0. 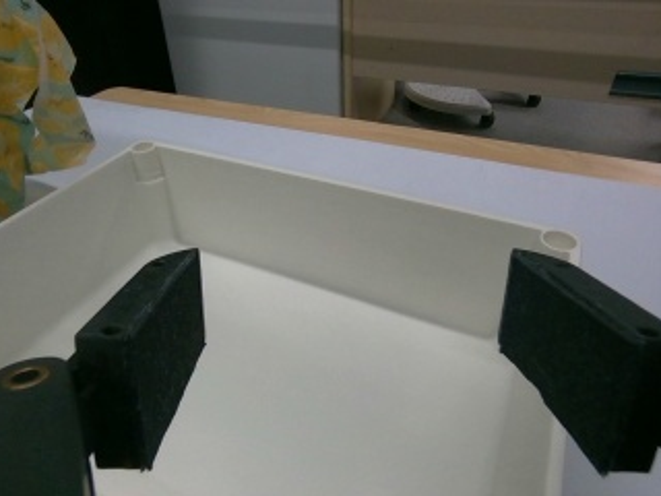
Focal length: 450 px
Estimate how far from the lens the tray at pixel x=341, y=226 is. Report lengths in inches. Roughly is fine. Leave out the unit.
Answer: 11
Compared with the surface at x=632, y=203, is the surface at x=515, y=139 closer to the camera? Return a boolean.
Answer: false
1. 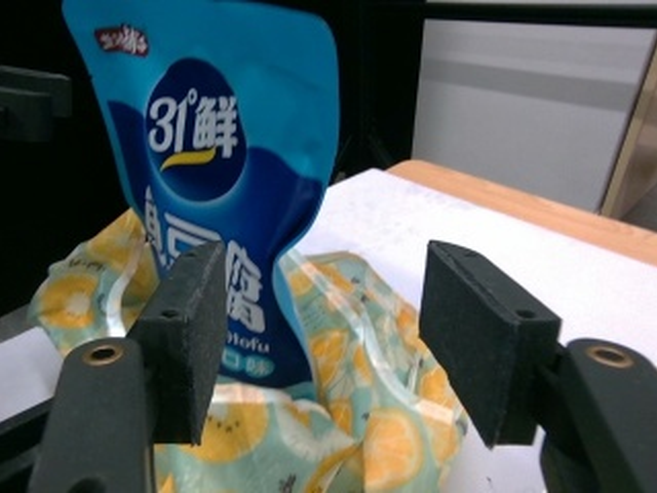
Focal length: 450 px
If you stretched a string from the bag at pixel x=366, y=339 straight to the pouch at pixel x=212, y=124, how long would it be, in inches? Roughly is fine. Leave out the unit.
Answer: 6
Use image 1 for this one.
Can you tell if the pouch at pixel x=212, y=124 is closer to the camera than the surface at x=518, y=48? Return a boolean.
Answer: true
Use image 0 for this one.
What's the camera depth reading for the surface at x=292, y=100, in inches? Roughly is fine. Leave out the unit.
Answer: 65
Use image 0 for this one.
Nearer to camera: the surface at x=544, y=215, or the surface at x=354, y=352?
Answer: surface at x=354, y=352
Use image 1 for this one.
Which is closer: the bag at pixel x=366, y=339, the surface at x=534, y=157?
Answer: bag at pixel x=366, y=339
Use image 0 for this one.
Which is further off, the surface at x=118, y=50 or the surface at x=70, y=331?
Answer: surface at x=118, y=50
